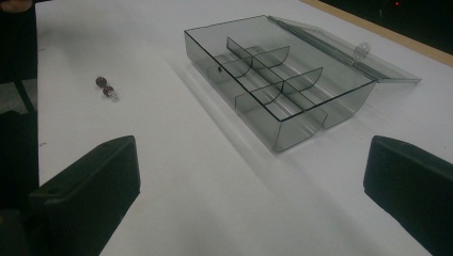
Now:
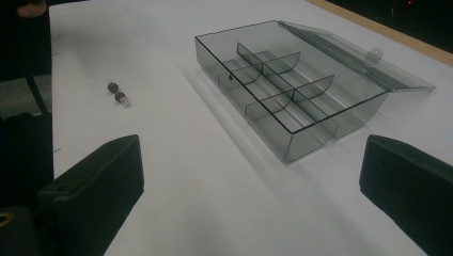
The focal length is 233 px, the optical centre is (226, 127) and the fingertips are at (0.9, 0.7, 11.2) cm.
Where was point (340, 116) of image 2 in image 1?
[327, 106]
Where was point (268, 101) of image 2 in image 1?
[258, 93]
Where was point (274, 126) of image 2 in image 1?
[263, 116]
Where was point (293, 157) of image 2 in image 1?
[282, 147]
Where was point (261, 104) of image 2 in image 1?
[251, 94]
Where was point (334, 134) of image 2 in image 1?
[323, 125]
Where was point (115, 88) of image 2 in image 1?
[103, 82]
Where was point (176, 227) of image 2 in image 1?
[164, 219]
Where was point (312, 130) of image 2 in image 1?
[300, 119]
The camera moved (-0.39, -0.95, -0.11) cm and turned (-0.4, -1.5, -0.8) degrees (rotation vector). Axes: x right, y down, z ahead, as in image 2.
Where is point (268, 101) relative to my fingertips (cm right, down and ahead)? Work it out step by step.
In image 1: (258, 93)
Lens distortion: small
Corrected for the turn = (258, 93) rotated by (0.4, 1.5, 0.8) degrees = (265, 92)
Shift in y = 92 - 101 = -9 px, too small to triangulate
Depth by eye ≈ 26.7 cm
Right of the camera = (x - centre x) * depth / focal length = (268 - 226) * 26.7 / 233 = 4.8 cm
Down from the camera = (y - centre y) * depth / focal length = (101 - 127) * 26.7 / 233 = -3.0 cm
Offset = (right, down, depth) - fingertips = (4.8, -3.0, 26.7) - (0.9, 0.7, 11.2) = (3.9, -3.7, 15.5) cm
If I closed now, would that point be between the fingertips? no
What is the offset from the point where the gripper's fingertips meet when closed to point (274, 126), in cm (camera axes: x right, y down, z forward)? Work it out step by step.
In image 1: (263, 116)
Lens distortion: small
Corrected for the turn = (263, 116) rotated by (0.4, 1.5, 0.8) degrees = (269, 115)
Shift in y = 115 - 126 = -11 px
Pixels from centre = 115 - 127 = -12 px
Depth = (focal length * move down - pixels from centre * move ahead) / shift = (233 * (-0.95) - (-12) * (-0.11)) / (-11) = (-221.35 - 1.32) / (-11) = -222.67 / (-11) = 20.2 cm
Right of the camera = (x - centre x) * depth / focal length = (274 - 226) * 20.2 / 233 = 4.2 cm
Down from the camera = (y - centre y) * depth / focal length = (126 - 127) * 20.2 / 233 = -0.1 cm
Offset = (right, down, depth) - fingertips = (4.2, -0.1, 20.2) - (0.9, 0.7, 11.2) = (3.3, -0.8, 9.0) cm
If I closed now, would that point be between the fingertips? no
